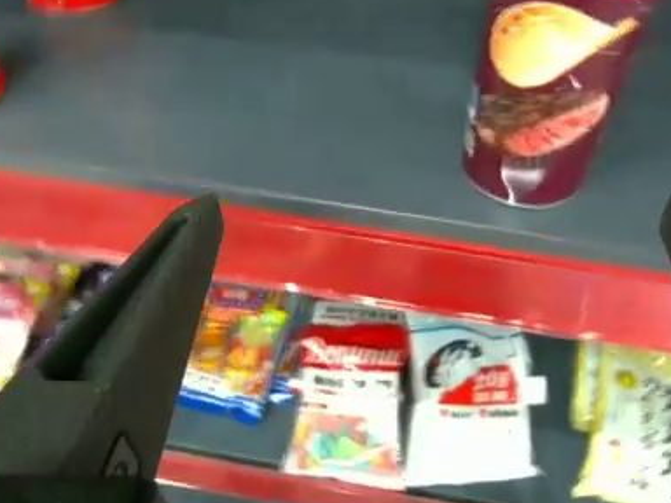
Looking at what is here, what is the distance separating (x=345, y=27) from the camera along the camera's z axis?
39.9 cm

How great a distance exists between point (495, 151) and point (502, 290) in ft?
0.218

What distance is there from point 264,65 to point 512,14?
19.3 centimetres

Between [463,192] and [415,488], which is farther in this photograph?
[415,488]

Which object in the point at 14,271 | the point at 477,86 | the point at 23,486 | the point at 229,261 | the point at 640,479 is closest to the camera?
the point at 23,486

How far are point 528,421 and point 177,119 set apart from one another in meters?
0.508

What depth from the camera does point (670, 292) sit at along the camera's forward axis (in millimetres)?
250

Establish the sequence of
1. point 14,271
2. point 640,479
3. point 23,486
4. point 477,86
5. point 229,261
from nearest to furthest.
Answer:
point 23,486
point 477,86
point 229,261
point 640,479
point 14,271

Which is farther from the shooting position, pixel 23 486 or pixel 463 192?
pixel 463 192

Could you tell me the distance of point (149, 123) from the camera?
33.0 centimetres

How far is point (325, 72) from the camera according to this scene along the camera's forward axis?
0.361 m

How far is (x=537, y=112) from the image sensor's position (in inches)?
9.29

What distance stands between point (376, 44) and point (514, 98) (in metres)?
0.171

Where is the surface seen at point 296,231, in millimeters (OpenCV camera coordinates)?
(-18, -10, 280)

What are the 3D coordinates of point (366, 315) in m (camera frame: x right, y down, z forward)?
(0.039, 0.079, 0.713)

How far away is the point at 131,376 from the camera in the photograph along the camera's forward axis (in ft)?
0.291

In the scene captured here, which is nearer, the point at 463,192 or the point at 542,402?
the point at 463,192

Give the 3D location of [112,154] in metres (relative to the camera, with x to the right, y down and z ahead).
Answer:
(-0.116, -0.051, 0.313)

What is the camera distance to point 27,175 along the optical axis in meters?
0.309

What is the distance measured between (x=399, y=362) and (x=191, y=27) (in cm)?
40.6

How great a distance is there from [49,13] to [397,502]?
538 mm

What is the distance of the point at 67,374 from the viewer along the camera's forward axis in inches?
3.38

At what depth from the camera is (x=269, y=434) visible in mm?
643
